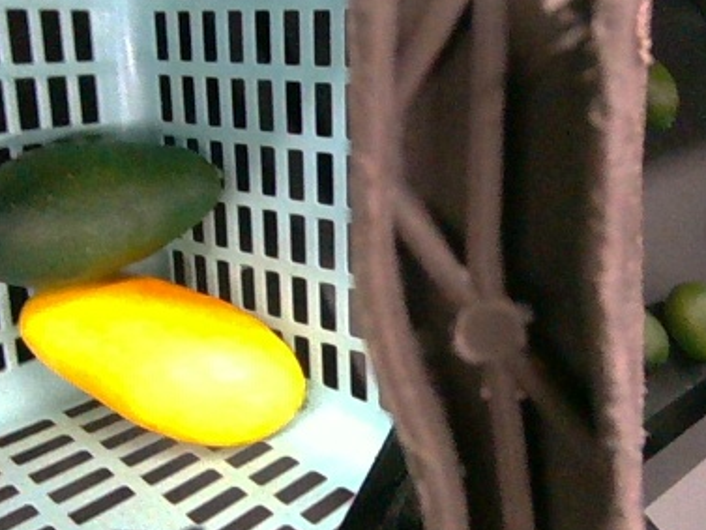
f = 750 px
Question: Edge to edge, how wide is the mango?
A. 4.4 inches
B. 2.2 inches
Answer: B

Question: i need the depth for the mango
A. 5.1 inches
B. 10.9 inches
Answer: B

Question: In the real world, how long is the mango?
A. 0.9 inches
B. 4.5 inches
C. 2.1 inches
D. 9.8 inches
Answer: B

